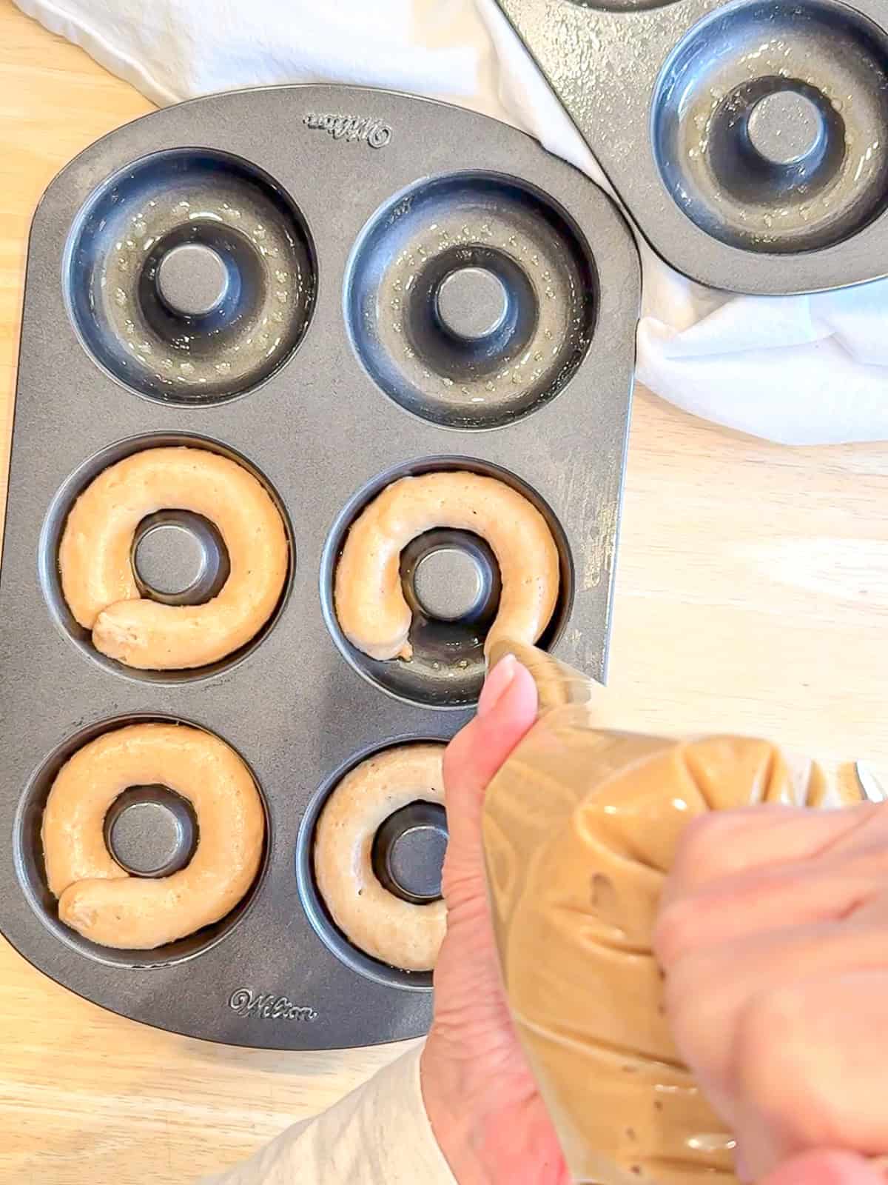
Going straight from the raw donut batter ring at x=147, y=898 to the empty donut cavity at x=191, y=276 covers 198mm.
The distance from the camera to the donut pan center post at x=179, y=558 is 461mm.
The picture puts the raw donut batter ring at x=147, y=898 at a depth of 454mm.
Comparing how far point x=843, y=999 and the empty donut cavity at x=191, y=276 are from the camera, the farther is the empty donut cavity at x=191, y=276.
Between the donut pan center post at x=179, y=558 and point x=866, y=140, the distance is 264mm.
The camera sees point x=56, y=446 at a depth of 451mm.
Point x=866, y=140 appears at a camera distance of 474mm.
